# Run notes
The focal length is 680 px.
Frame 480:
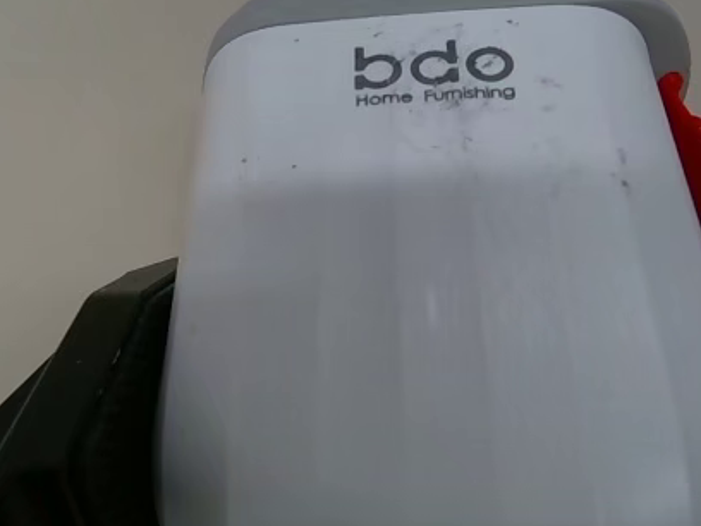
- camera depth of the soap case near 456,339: 64 millimetres
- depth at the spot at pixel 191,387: 68 millimetres
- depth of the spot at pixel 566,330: 63 millimetres
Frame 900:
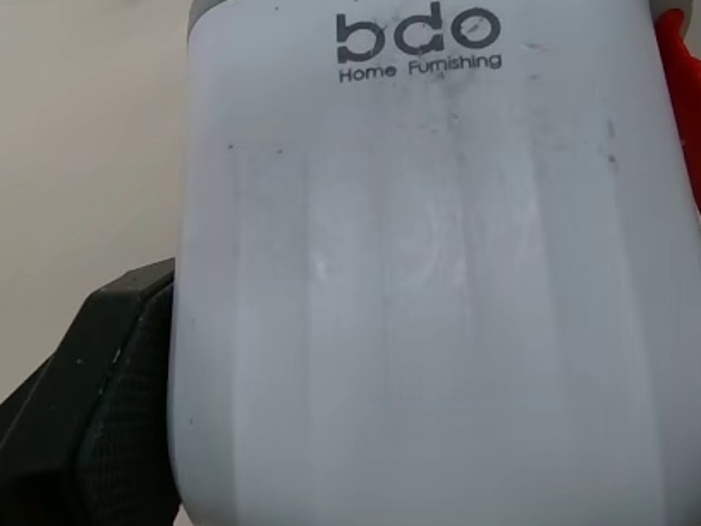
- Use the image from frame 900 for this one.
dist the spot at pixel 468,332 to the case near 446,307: 3 millimetres
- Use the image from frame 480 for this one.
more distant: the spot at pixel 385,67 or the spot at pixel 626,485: the spot at pixel 385,67
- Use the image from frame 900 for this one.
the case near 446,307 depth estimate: 68 millimetres
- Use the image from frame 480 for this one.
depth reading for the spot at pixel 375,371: 64 millimetres
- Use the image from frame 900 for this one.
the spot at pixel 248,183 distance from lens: 76 millimetres
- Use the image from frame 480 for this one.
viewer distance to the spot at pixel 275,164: 76 millimetres
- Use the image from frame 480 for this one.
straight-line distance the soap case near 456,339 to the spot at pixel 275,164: 28 millimetres
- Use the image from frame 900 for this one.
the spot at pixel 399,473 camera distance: 65 millimetres
